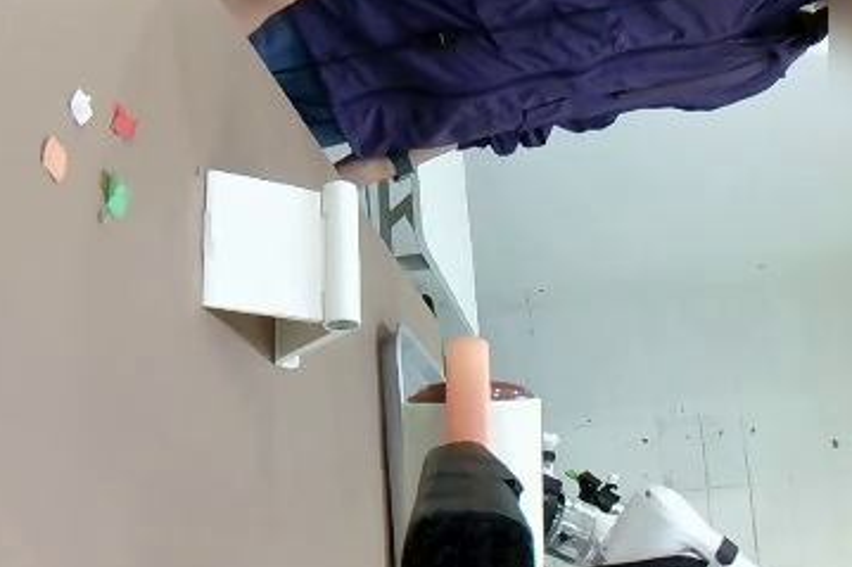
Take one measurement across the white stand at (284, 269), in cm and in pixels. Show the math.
Physical size ≈ 10.7 cm
Opposite edges: (205, 267), (360, 272)
Apparent size = √((360 - 205)² + (272 - 267)²) = 155 px
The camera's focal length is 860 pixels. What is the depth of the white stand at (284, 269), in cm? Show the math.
Distance = focal length · physical size / apparent size = 860 · 10.7 / 155 = 59.4 cm
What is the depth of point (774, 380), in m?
3.932
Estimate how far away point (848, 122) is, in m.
2.905
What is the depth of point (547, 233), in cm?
387.6
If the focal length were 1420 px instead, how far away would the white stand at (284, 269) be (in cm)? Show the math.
Distance = focal length · physical size / apparent size = 1420 · 10.7 / 155 = 98.0 cm
